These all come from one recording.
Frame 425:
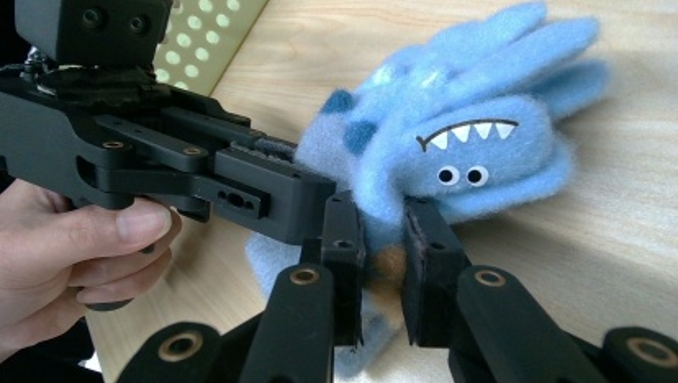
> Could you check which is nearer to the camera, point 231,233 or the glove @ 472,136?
the glove @ 472,136
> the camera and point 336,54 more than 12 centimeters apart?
yes
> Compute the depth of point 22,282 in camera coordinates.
13.8 centimeters
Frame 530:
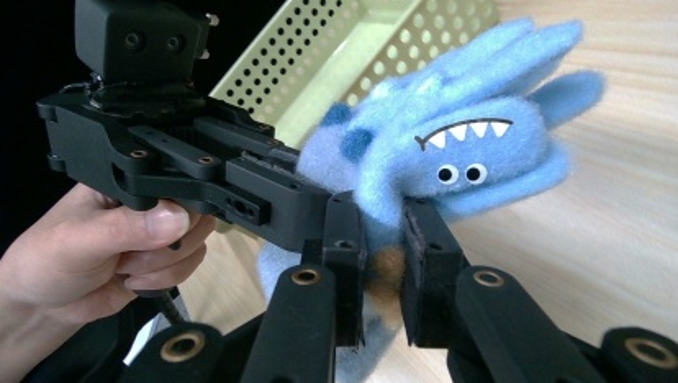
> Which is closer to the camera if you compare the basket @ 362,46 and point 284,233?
point 284,233
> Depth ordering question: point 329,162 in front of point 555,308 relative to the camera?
yes
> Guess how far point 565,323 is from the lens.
17.5 centimeters
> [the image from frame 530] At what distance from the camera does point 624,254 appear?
17.5 centimeters
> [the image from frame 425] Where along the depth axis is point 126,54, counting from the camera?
15.9 centimeters
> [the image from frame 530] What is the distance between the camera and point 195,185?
12.4 centimeters
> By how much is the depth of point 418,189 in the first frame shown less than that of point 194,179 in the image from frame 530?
3.6 centimeters
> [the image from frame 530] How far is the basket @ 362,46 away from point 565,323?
34.6 centimeters
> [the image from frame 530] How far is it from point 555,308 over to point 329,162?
14.9 centimeters
